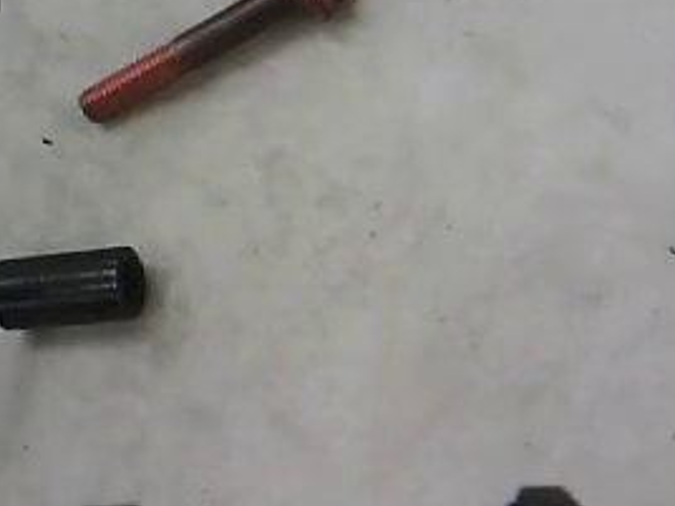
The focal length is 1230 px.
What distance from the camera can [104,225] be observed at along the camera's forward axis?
29.4cm

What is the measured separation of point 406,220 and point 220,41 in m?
0.063

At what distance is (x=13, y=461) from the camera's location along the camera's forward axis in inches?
11.32

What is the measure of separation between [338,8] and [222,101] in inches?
1.40

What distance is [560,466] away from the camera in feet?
0.865

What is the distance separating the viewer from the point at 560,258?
0.891 feet

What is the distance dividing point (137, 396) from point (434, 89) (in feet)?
0.324

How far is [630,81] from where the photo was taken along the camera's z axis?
27.6 centimetres

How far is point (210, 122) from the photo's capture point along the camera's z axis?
294 mm

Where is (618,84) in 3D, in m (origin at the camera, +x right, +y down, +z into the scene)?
(0.063, -0.038, 0.276)

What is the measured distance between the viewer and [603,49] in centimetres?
27.8

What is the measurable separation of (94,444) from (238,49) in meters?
0.099

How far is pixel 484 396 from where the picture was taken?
269mm

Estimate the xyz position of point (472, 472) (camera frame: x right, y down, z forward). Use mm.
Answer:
(29, 47, 267)

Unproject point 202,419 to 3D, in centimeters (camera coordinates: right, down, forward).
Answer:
(-3.1, 3.8, 28.1)

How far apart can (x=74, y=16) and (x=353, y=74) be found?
0.242 feet

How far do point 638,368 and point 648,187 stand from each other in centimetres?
4.0

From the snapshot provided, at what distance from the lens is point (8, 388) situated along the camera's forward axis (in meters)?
0.291
